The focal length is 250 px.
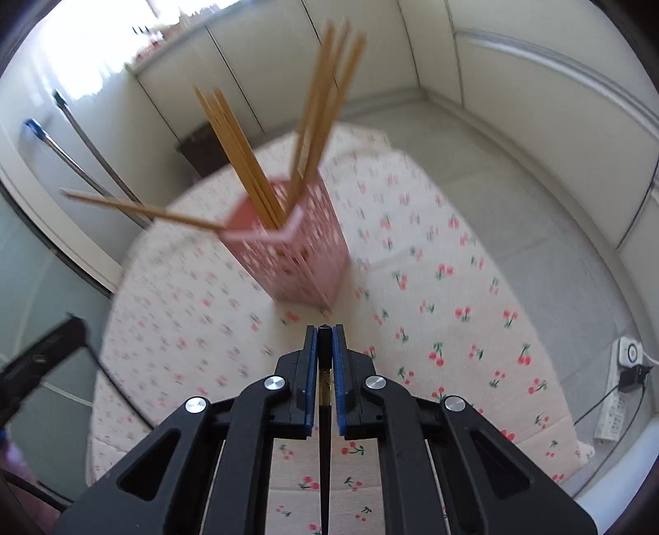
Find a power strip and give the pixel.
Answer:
(622,395)

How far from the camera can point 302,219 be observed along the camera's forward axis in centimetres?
17.4

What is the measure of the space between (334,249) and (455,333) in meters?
0.129

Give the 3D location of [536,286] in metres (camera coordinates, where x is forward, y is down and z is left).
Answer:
(0.397, 0.030, -0.444)

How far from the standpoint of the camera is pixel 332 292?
237mm

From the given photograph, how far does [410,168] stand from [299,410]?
13.21 inches

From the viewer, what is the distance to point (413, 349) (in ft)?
0.622

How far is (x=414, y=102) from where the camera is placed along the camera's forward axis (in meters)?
1.003

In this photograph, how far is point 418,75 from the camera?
0.886 meters

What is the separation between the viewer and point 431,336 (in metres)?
0.190

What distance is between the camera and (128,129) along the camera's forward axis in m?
0.648

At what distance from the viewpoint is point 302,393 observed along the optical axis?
0.245 ft

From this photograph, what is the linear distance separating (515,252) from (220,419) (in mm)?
612

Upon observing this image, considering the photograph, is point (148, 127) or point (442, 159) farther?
point (148, 127)

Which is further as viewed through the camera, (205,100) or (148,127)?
(148,127)

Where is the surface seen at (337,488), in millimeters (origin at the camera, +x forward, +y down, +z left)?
(142, 166, -9)

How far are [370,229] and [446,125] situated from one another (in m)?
0.876

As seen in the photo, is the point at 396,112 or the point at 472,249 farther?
the point at 396,112
